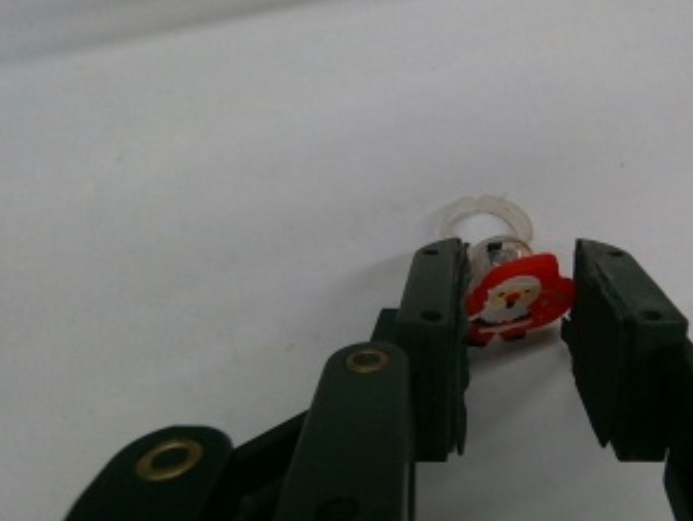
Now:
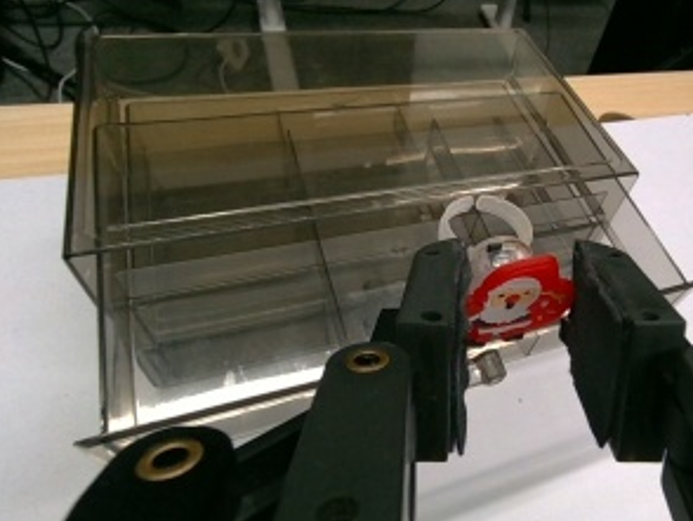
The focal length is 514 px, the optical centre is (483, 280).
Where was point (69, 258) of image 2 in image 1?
out of view
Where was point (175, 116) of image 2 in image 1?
out of view
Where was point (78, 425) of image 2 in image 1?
out of view
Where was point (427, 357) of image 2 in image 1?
on the gripper
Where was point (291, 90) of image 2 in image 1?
out of view
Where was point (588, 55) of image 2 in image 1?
out of view
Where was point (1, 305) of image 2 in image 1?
out of view
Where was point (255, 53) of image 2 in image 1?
out of view
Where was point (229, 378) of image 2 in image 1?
out of view
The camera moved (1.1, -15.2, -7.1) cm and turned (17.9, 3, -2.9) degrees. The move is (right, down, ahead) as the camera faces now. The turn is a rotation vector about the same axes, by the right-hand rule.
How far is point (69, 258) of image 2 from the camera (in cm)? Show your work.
In image 1: out of view, so can't triangulate
Depth ≈ 16.4 cm
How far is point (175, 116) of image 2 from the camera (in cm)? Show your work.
In image 1: out of view, so can't triangulate
Depth ≈ 24.1 cm
